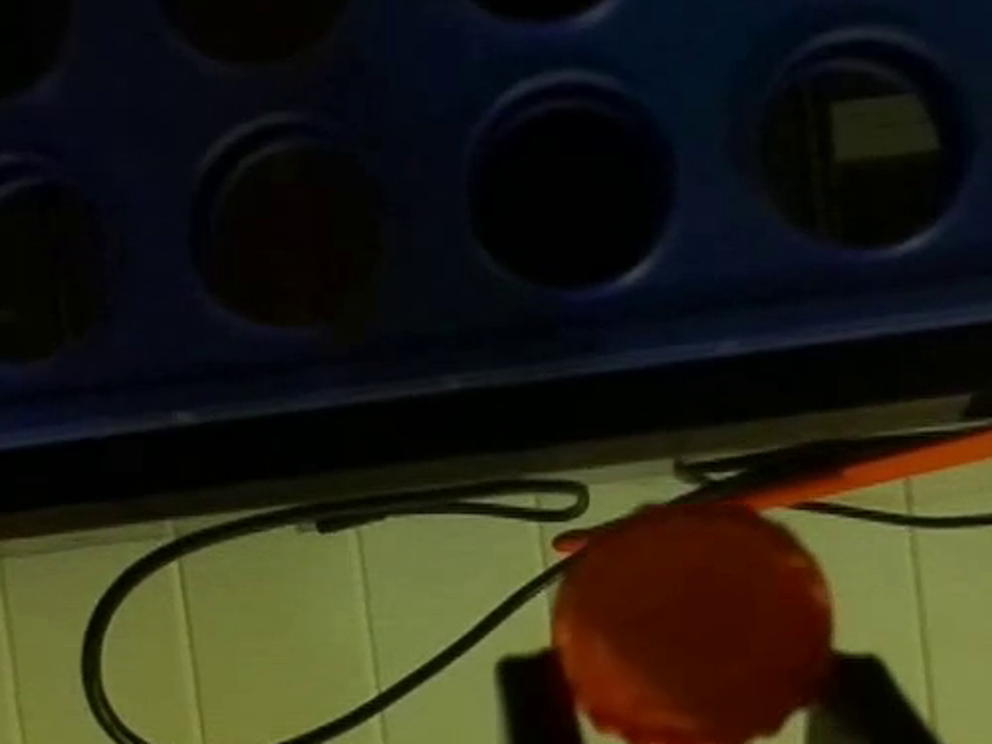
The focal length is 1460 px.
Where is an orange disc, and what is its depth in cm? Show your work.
Pixel: (689, 608)
Edge pixels: (554, 644), (829, 617)
Size in pixels = √((829 - 554)² + (644 - 617)²) = 276 px
True size ≈ 3.0 cm
Depth = focal length × true size / size in pixels = 1460 × 3.0 / 276 = 15.9 cm
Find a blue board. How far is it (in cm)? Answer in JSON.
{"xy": [72, 137], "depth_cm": 17.8}
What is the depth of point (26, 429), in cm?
18.1
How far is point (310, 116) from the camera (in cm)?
17.6
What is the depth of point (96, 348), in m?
0.18
